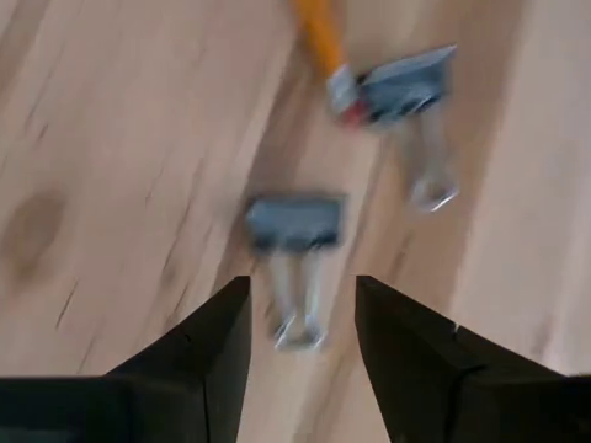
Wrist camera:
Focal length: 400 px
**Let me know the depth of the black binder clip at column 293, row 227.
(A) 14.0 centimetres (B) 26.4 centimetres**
(A)

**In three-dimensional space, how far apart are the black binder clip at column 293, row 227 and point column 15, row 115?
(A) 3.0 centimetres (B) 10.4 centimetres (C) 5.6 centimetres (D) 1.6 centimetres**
(B)

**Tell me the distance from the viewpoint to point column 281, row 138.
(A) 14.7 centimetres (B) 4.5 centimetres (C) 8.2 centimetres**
(A)

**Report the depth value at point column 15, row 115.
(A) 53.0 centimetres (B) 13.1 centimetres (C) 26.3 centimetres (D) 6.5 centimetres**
(B)

